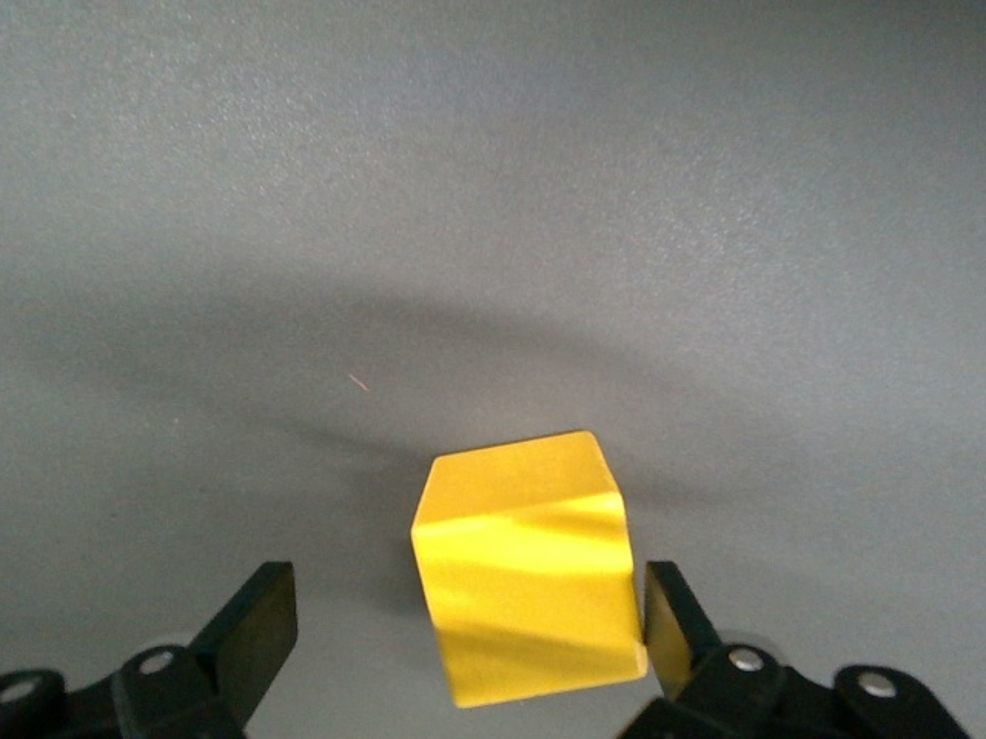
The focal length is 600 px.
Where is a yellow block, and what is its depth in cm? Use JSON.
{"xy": [518, 531], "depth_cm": 13.2}
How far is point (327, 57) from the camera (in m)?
0.160
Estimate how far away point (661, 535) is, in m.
0.187
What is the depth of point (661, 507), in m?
0.185
